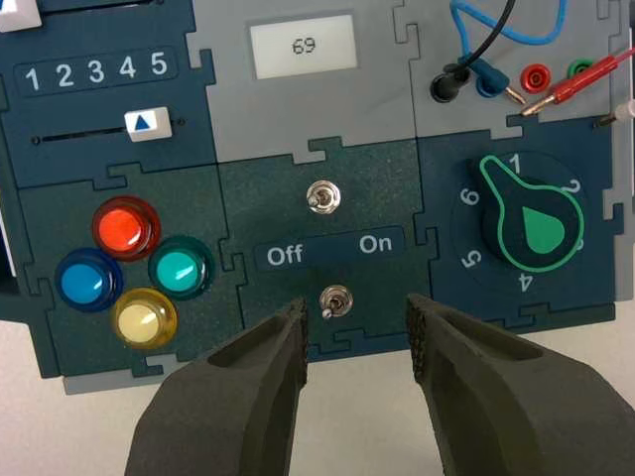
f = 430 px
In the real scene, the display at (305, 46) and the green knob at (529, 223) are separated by 13.7 centimeters, point to point.
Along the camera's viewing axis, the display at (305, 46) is 20.7 centimeters out.
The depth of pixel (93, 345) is 22.7 centimeters.
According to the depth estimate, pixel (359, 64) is 20.8 centimeters from the camera.
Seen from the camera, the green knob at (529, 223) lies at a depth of 20.1 centimeters.
